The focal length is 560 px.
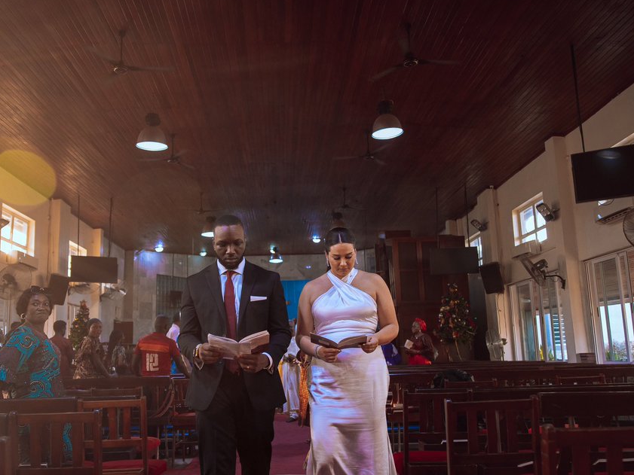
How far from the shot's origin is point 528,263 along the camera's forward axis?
40.9ft

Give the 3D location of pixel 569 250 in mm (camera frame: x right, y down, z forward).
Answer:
(4833, 257, 10994)

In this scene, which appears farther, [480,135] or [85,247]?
[85,247]

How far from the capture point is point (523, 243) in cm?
1322

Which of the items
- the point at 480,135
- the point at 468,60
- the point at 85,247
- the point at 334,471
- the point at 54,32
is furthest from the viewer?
the point at 85,247

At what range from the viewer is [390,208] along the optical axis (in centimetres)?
1653

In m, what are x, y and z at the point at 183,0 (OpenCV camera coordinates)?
(-1.49, -2.63, 6.20)

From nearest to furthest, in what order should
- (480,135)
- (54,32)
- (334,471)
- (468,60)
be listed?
(334,471) < (54,32) < (468,60) < (480,135)

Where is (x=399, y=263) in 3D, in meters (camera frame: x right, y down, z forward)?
(2.21, 0.72, 15.21)

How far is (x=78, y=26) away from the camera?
656 cm

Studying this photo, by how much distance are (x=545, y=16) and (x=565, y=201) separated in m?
5.01

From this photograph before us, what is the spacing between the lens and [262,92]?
866cm

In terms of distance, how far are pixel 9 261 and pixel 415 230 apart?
532 inches

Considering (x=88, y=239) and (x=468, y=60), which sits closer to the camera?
(x=468, y=60)

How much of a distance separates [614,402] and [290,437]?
6392 millimetres

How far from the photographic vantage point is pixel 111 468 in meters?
3.17

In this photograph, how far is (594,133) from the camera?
1013cm

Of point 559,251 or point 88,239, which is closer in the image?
point 559,251

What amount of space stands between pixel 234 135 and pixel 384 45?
3.83 metres

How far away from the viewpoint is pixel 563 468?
8.15ft

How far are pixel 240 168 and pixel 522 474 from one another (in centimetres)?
1010

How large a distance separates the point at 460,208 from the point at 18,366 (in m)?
15.2

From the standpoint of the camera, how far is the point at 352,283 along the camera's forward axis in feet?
10.4
